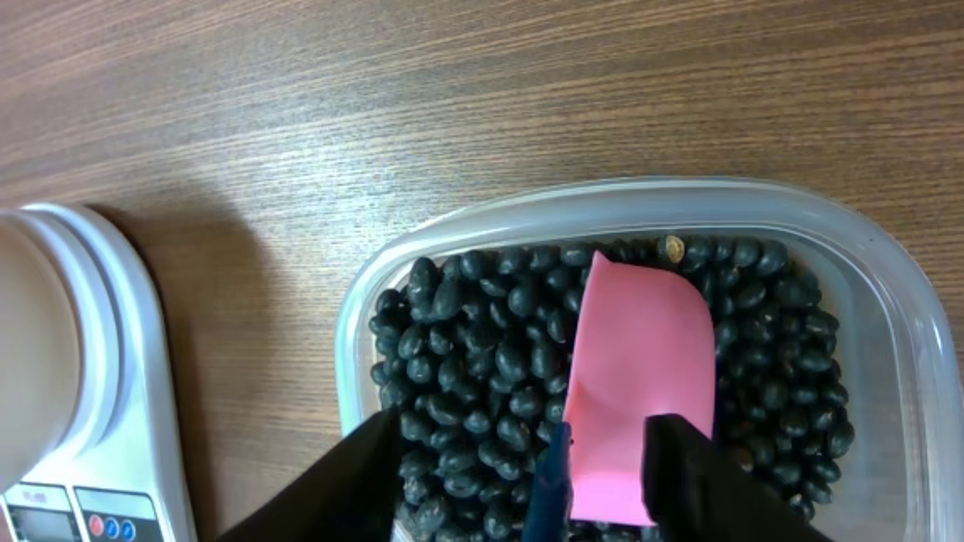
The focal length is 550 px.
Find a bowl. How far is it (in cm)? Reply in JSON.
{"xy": [581, 209], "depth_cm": 14.0}
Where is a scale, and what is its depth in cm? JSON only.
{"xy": [102, 492], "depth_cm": 29.6}
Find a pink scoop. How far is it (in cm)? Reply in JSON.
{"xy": [641, 375], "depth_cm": 13.2}
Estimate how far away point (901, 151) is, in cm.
17.6
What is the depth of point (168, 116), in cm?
29.3
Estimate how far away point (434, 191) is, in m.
0.24
